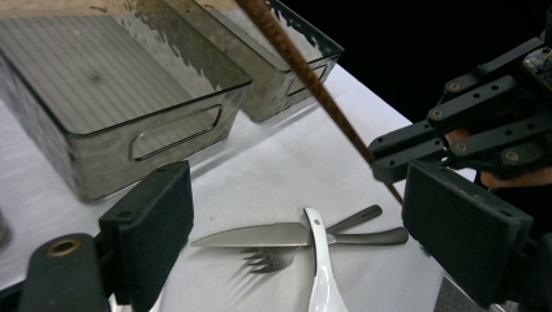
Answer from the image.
point x=270, y=143 vs the steel knife at pixel x=274, y=234, which is further away Answer: Point x=270, y=143
Camera-to-point x=207, y=56 range? Answer: Around 0.279 m
Q: distance between the steel knife at pixel x=274, y=234 and point x=322, y=173? Answer: Around 0.114 m
